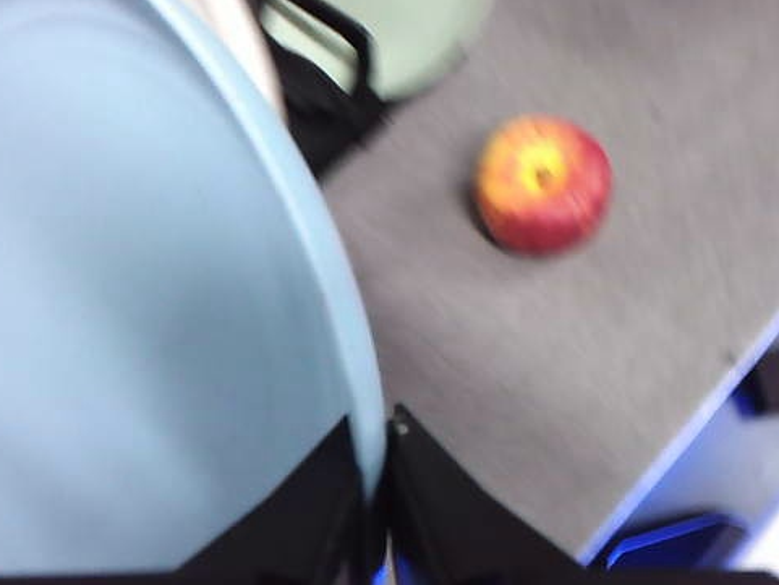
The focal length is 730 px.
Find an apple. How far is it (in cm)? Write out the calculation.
Position in the image: (544, 174)
Edge pixels: (476, 183), (611, 183)
Apparent span = 611 − 476 = 135 px
Real span ≈ 7.4 cm
Distance = focal length × real span / apparent span = 730 × 7.4 / 135 = 40.0 cm
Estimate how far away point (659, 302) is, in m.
0.419
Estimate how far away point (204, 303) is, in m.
0.155
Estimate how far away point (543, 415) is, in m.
0.397
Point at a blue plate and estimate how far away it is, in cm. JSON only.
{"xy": [109, 321], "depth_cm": 17.6}
